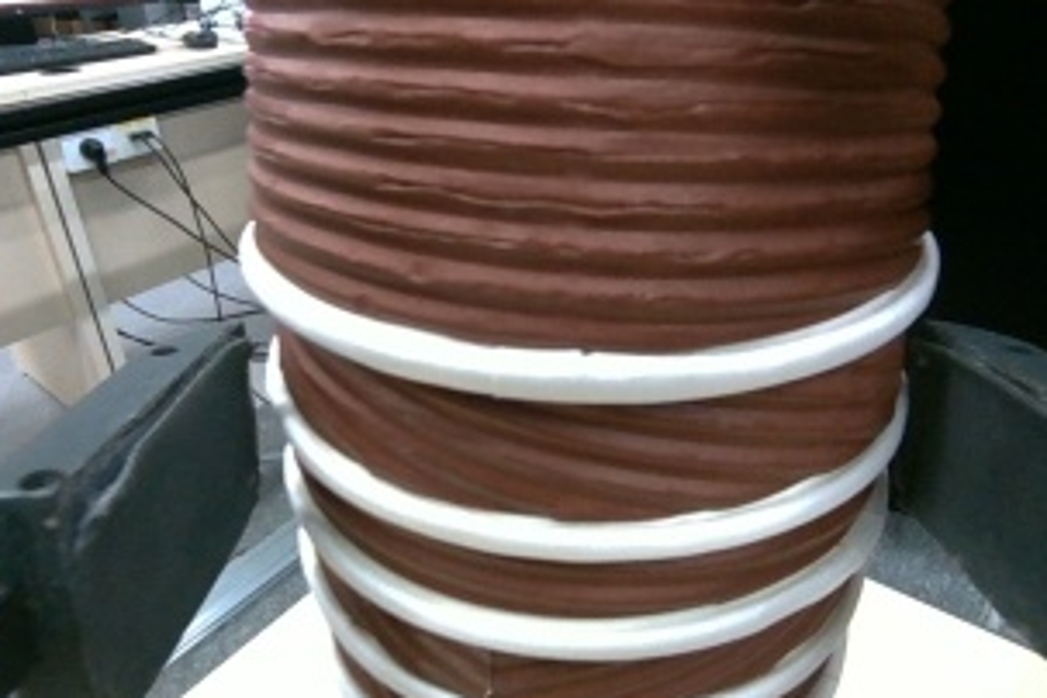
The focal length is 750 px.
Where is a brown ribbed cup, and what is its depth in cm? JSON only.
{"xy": [592, 84], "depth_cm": 4.9}
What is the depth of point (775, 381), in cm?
5.8
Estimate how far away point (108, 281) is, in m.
1.382
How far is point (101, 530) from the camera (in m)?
0.063
